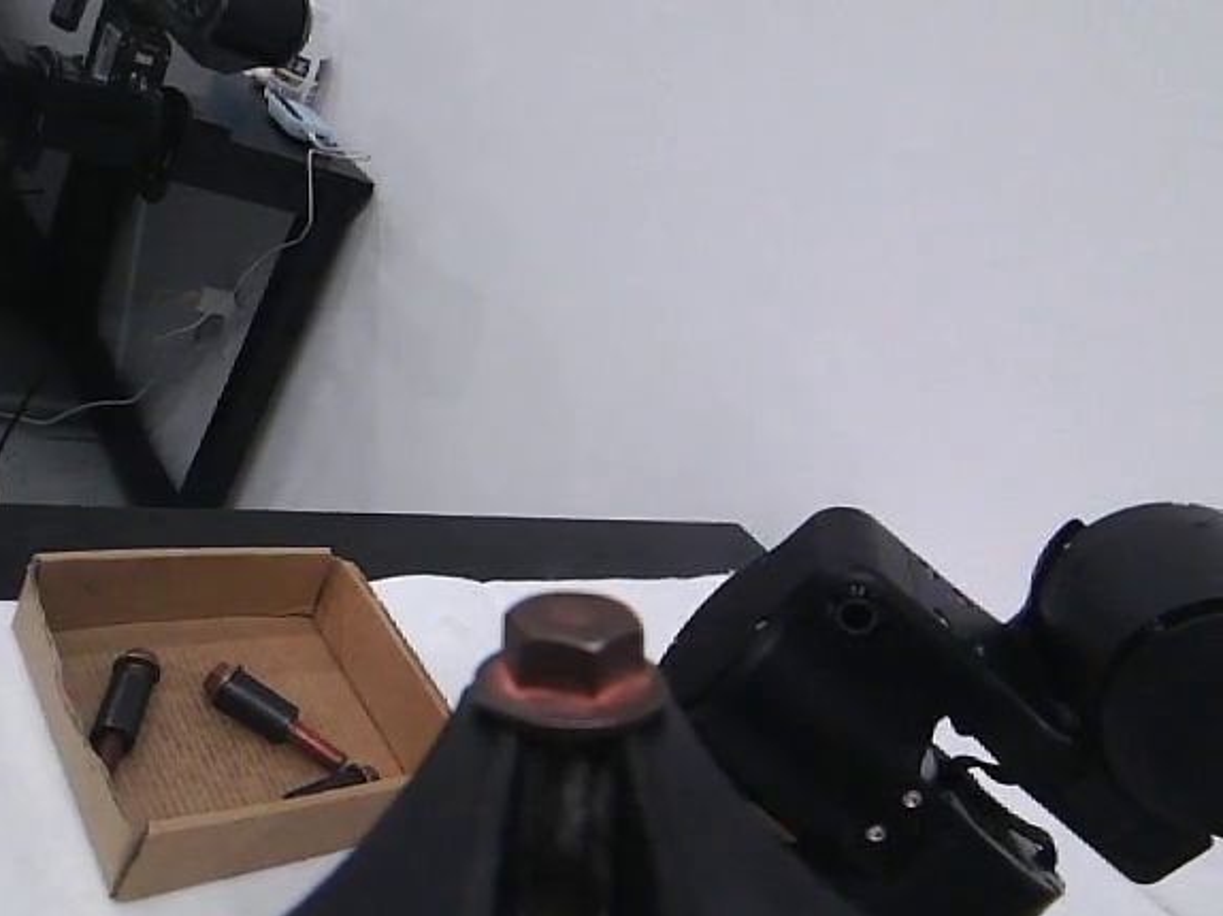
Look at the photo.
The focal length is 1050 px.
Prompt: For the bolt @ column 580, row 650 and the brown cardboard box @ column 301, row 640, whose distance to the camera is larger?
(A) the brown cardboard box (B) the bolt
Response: (A) the brown cardboard box

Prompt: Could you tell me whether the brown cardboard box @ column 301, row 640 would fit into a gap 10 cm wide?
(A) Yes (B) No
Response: (B) No

